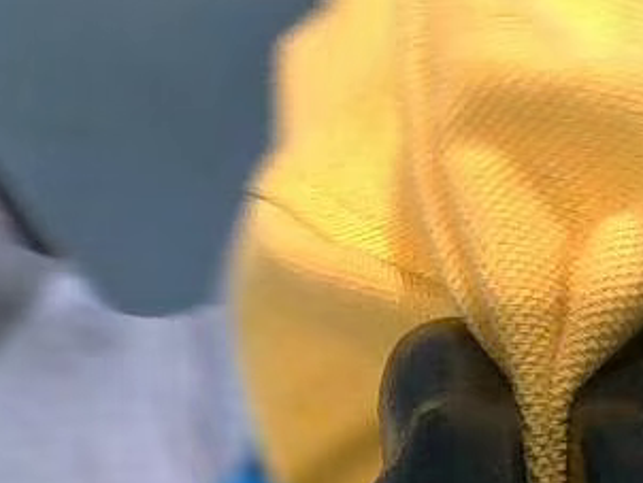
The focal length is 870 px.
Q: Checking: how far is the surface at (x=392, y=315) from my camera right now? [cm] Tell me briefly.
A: I'd say 10.6cm.
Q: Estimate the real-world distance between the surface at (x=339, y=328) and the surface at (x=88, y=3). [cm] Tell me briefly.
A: Around 16.8cm.
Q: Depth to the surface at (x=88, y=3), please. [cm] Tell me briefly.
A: That's 25.1cm.
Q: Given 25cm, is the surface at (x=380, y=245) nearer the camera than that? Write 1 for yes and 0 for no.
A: 1
